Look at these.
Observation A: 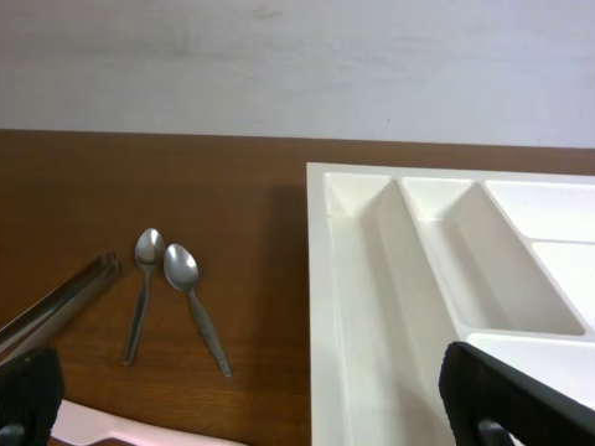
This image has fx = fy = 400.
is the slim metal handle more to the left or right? left
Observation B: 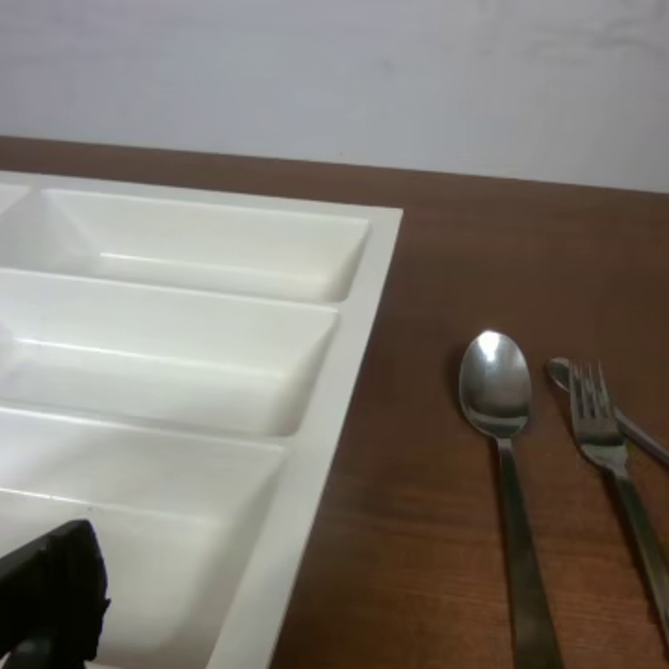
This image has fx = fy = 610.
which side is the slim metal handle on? right
